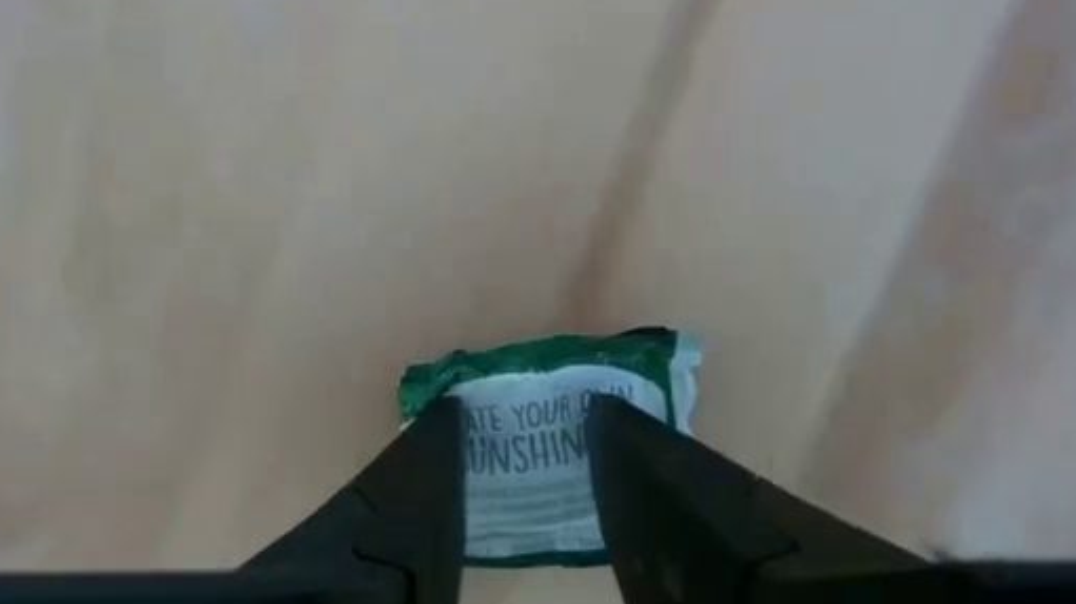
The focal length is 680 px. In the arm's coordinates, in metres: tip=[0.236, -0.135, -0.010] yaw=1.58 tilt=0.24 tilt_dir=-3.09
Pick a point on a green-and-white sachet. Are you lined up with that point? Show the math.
Green-and-white sachet: pixel (548, 447)
Where the gripper would land: (521, 416)
Error right in the picture ≈ 0.004 m
Error up in the picture ≈ -0.004 m
Picture right, in the arm's axes = (cos(yaw), sin(yaw)) = (cos(1.58), sin(1.58)) = (-0.009, 1.000)
Picture up, in the arm's axes = (-sin(yaw), cos(yaw)) = (-1.000, -0.009)
Move = error right × picture right + error up × picture up = 0.004 × (-0.009, 1.000) + (-0.004) × (-1.000, -0.009) = (0.004, 0.004) m
New position = tip + move = (0.236, -0.135) + (0.004, 0.004) = (0.240, -0.131) m
Length of the move = √(0.004² + 0.004²) = 0.006 m
Lined up (within 0.02 m)? 0.006 < 0.02, so yes
